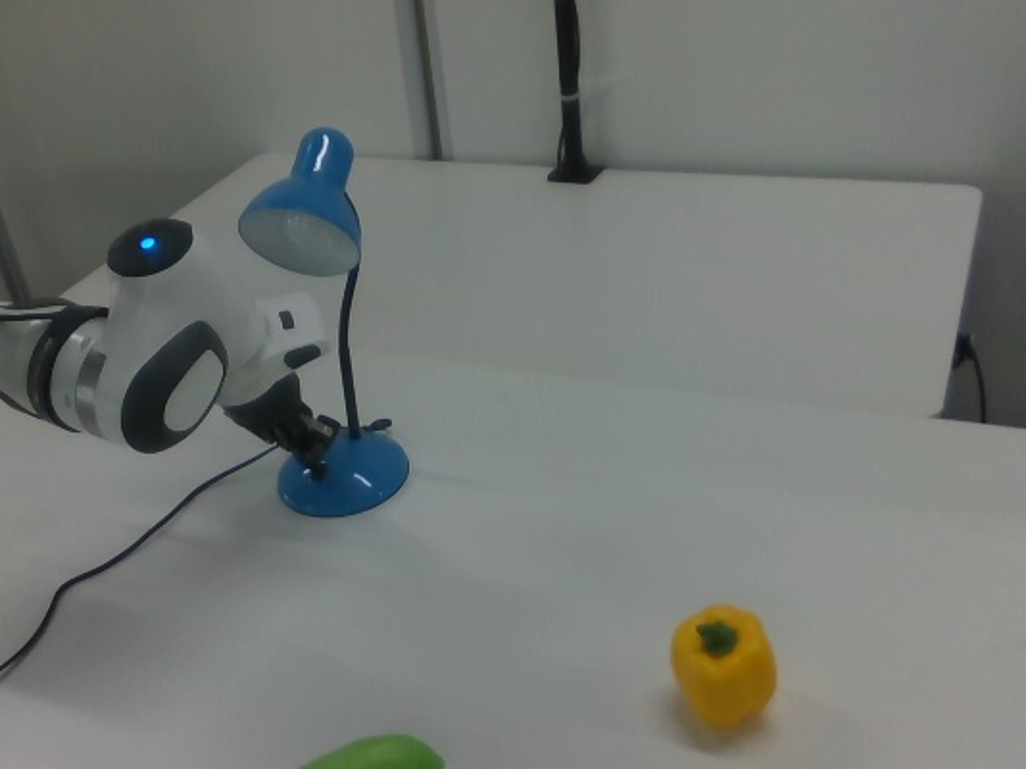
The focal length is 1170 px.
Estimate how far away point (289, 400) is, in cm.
106.5
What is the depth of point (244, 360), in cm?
98.9
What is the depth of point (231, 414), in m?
1.061
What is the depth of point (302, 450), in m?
1.147
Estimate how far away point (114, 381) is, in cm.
88.6
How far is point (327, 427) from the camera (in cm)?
110.1
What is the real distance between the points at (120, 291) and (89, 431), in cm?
11.7
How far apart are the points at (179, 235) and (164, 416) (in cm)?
14.1
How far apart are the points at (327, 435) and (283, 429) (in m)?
0.043
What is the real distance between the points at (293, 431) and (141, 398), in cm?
24.2
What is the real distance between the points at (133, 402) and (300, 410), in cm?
22.6
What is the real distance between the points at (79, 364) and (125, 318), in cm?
5.3
